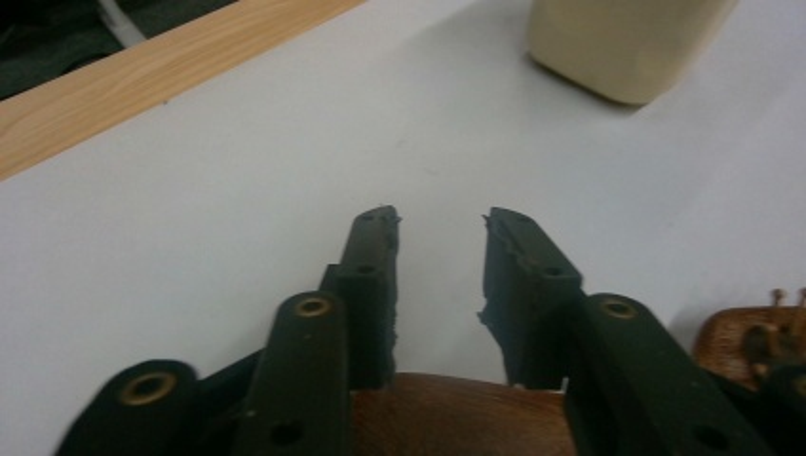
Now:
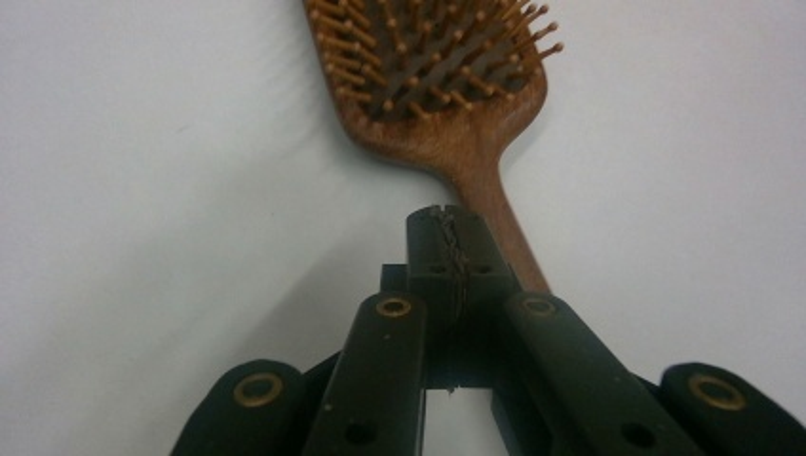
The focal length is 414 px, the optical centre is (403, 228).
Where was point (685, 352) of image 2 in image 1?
out of view
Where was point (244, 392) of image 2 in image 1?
on the gripper
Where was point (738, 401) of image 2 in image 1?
on the gripper
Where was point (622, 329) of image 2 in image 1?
out of view
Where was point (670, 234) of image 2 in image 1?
out of view
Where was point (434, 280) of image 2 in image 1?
on the gripper
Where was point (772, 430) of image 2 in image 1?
on the gripper
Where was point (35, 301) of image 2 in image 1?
out of view
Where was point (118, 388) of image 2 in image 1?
out of view
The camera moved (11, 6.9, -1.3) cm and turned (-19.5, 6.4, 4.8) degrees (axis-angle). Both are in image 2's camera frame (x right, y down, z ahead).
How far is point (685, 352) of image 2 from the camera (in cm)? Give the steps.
Match in image 1: out of view, so can't triangulate
Depth by eye ≈ 15.4 cm
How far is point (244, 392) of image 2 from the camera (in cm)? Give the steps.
Match in image 1: it moves with the camera, so can't triangulate
Depth by eye ≈ 5.6 cm
